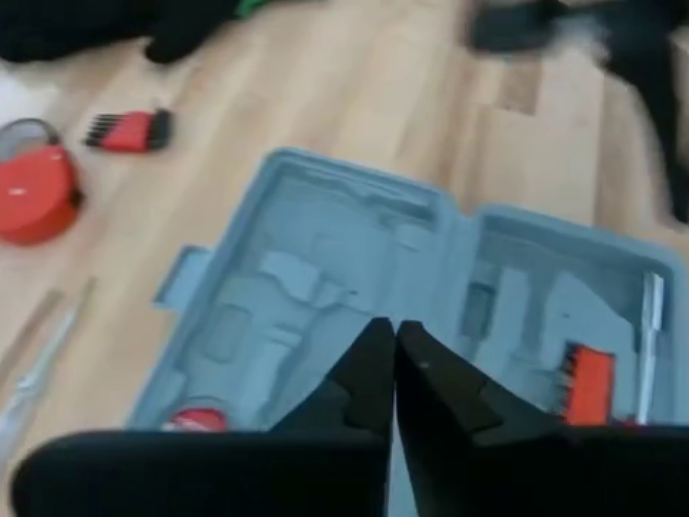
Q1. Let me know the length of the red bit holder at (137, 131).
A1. 61 mm.

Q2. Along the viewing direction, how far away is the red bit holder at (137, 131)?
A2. 328 mm.

